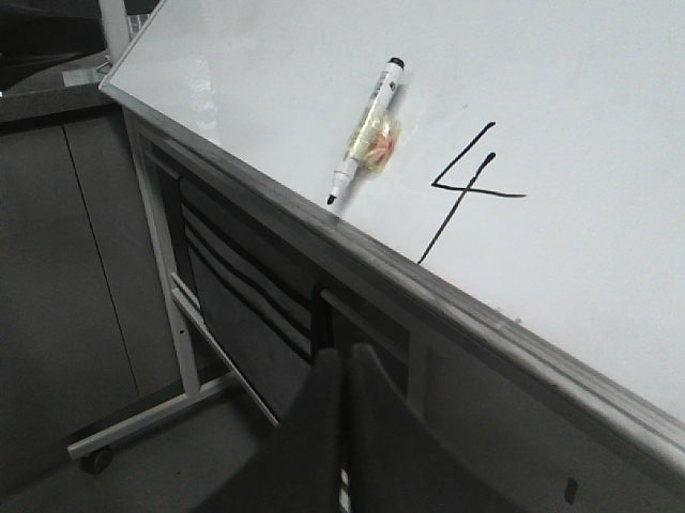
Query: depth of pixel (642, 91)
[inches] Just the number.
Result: 12.0
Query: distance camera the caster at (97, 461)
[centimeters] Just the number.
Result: 123.5
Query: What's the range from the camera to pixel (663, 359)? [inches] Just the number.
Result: 9.7
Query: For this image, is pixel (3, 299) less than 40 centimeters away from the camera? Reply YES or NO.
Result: NO
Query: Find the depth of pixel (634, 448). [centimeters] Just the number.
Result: 23.5
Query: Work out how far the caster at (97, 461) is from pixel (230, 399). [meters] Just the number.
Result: 0.336
